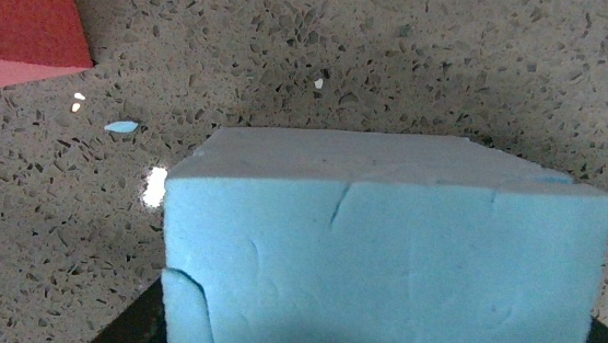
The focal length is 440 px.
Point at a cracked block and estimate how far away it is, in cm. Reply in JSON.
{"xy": [361, 281], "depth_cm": 6.0}
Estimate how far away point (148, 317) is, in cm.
7.1
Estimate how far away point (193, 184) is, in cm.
6.0
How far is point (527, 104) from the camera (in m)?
0.122
